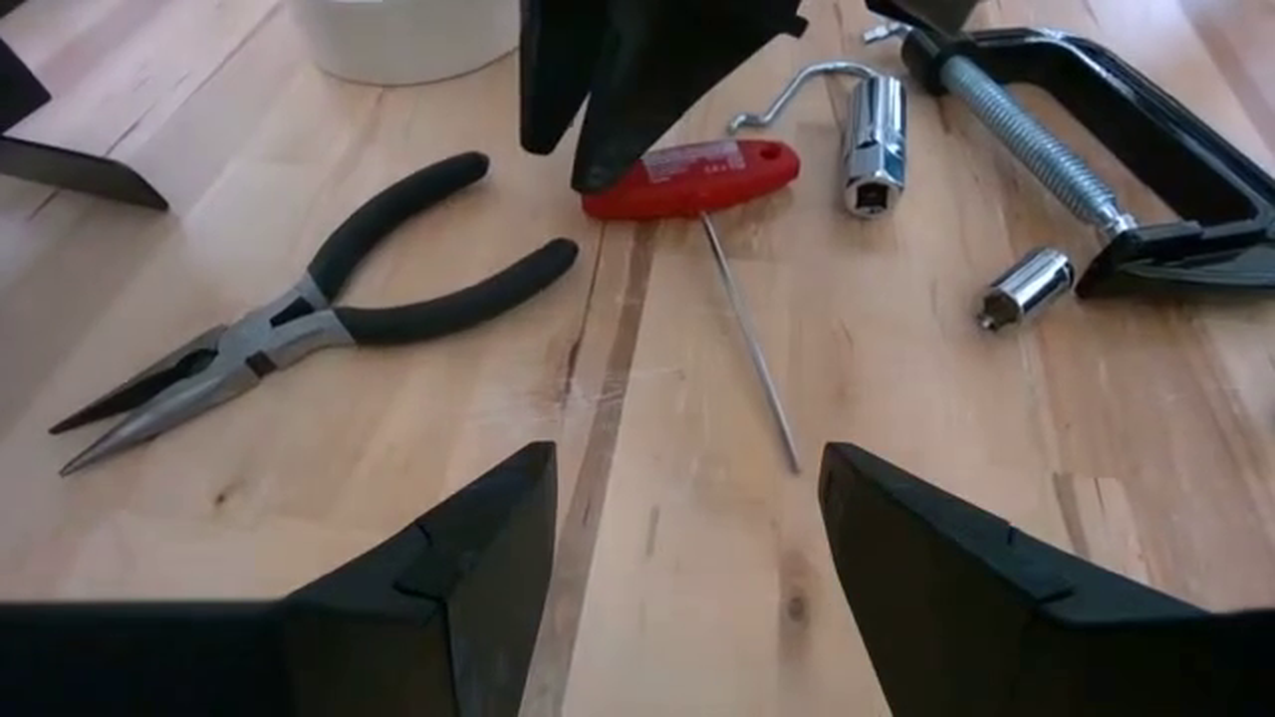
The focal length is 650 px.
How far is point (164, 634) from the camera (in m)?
0.03
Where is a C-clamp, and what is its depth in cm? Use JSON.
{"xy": [1096, 138], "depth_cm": 24.7}
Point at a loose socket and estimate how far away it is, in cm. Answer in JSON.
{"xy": [1026, 289], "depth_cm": 18.5}
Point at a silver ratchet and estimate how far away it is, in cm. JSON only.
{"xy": [859, 122], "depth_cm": 23.1}
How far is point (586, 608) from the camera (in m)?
0.15
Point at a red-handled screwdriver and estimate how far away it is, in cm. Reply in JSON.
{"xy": [696, 170], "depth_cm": 22.3}
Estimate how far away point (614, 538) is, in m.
0.16
